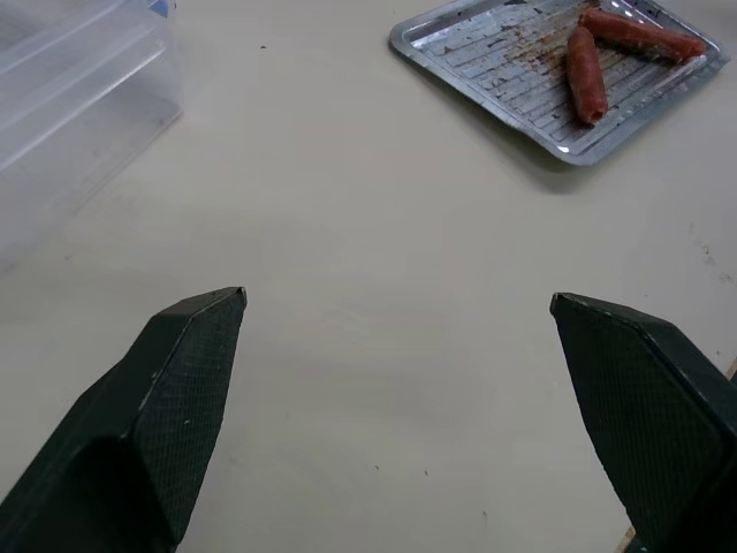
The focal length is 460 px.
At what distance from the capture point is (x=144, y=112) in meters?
0.192

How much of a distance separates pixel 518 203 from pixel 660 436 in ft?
0.508

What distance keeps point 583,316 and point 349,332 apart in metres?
0.082

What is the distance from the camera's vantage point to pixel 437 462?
0.133 metres

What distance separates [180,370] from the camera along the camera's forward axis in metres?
0.068

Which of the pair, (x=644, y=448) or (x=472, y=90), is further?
(x=472, y=90)

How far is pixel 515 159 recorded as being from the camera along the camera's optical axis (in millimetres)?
223

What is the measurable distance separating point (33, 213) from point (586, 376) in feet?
0.599

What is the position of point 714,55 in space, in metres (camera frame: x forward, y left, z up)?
(0.305, -0.239, 0.152)

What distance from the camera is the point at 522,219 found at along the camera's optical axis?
0.202 m

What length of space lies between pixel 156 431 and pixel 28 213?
0.467 feet

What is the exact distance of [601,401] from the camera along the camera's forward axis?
0.081 metres

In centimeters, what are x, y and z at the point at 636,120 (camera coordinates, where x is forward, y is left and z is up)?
(25.0, -15.1, 8.8)

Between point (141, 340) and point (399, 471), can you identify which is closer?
point (141, 340)

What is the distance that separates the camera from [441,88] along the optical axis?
24.3 centimetres

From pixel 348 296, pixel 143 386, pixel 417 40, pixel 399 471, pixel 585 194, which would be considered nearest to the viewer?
pixel 143 386

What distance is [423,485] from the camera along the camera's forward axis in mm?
130

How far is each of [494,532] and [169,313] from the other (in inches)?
4.04

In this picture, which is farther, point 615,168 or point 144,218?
point 615,168

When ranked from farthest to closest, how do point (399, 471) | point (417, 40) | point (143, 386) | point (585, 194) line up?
point (417, 40) > point (585, 194) > point (399, 471) > point (143, 386)

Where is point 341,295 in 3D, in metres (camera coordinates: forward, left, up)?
(0.163, 0.009, -0.006)

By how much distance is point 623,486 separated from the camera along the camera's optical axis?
74 mm
